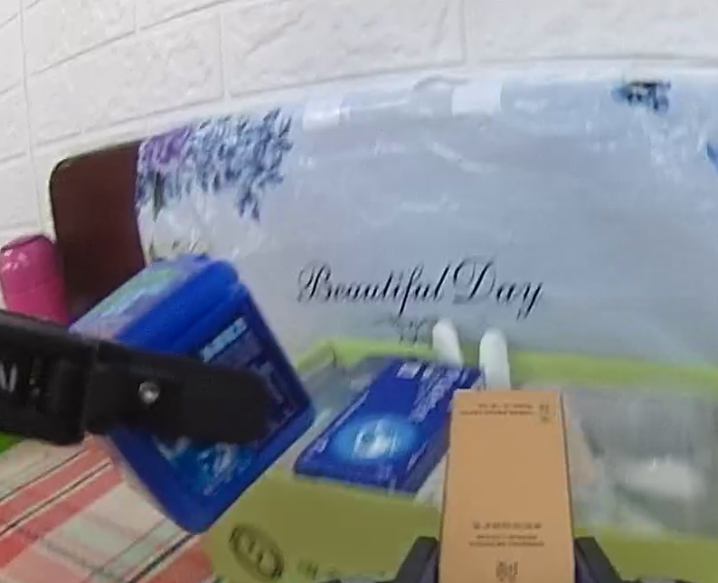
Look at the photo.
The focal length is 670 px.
closer to camera: the spot at pixel [468, 148] or the spot at pixel [67, 92]? -> The spot at pixel [468, 148]
From this vantage point, how far off is the spot at pixel [521, 145]? -> 14.1 in
Looking at this photo, what's the depth of the spot at pixel [211, 400]? -> 5.6 in
Give the depth of the spot at pixel [416, 174] relative to the camera. -> 15.6 in
What's the depth to the spot at pixel [335, 346]? -> 18.2 in
What's the camera depth reading for the spot at pixel [4, 91]? -> 26.1 in
If you measured straight from the spot at pixel [521, 145] to the spot at pixel [211, 400] with a ruler, what would you get? -> 10.5 in
